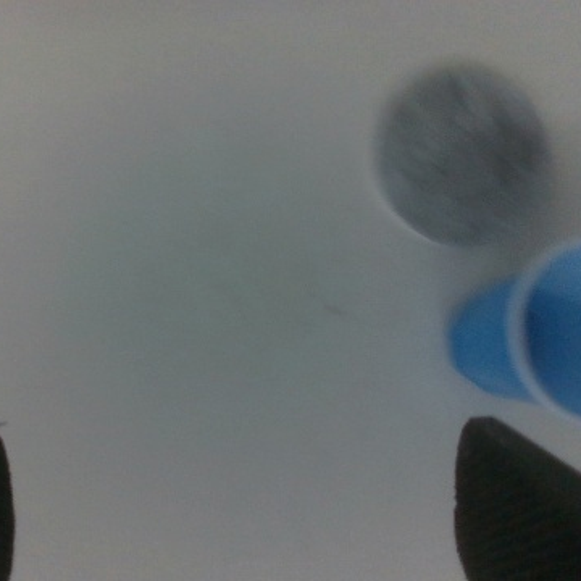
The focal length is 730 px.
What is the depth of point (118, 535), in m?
0.307
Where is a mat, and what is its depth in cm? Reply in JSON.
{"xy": [462, 152], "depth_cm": 33.6}
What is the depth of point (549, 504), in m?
0.089
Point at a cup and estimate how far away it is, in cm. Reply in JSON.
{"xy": [578, 333], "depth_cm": 30.2}
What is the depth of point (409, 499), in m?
0.324
